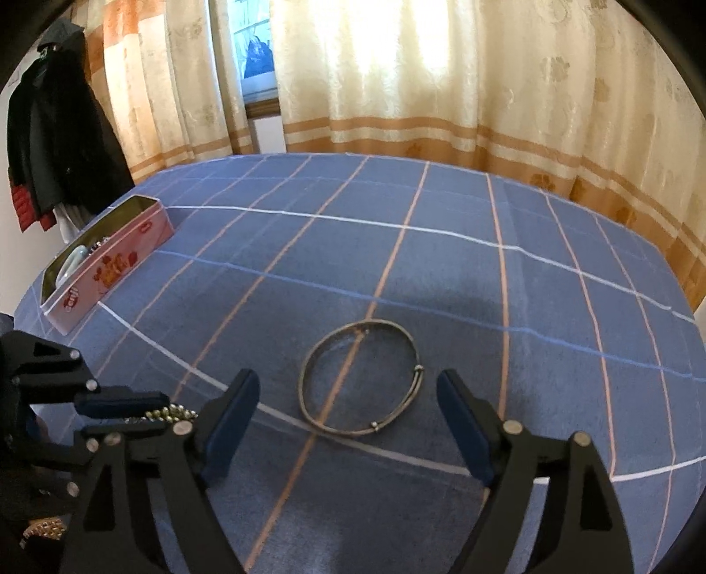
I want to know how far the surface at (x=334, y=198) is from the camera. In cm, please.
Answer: The z-distance from the camera to the surface at (x=334, y=198) is 29 centimetres.
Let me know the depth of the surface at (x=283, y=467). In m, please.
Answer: The surface at (x=283, y=467) appears at a camera distance of 0.11 metres.
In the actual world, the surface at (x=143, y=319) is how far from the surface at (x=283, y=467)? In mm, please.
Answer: Straight-line distance, the surface at (x=143, y=319) to the surface at (x=283, y=467): 170 millimetres.
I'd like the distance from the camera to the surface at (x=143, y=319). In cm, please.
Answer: From where the picture was taken, the surface at (x=143, y=319) is about 18 centimetres away.
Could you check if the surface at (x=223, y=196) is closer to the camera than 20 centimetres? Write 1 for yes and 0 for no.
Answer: 0
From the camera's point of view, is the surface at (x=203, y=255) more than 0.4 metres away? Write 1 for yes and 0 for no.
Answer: 0
